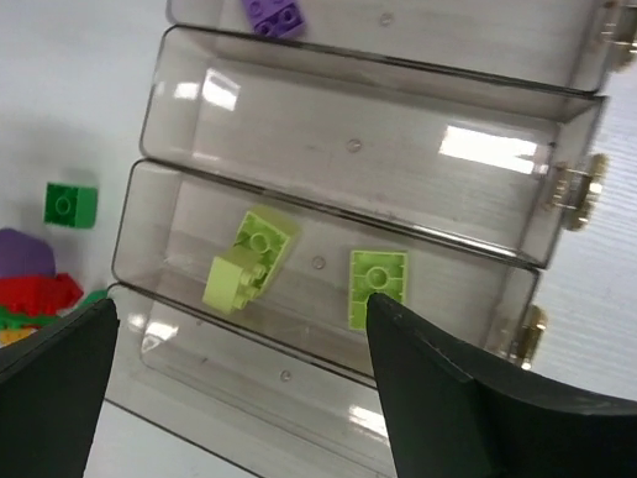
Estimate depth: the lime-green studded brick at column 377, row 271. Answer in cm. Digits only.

28.9

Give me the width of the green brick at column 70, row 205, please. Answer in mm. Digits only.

37

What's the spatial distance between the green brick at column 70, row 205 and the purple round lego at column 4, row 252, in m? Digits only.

0.058

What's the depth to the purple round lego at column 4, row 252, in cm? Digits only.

35.2

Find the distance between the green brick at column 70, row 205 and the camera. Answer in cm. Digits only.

36.1

